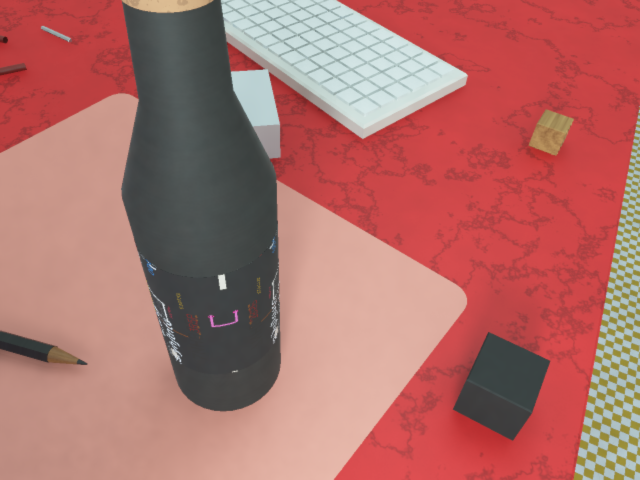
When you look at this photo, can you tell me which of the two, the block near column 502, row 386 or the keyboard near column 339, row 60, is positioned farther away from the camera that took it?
The keyboard.
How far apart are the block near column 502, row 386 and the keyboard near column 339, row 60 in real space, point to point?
0.343 m.
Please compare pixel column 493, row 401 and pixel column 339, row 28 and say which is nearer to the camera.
Pixel column 493, row 401.
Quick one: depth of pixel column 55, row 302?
0.351 m.
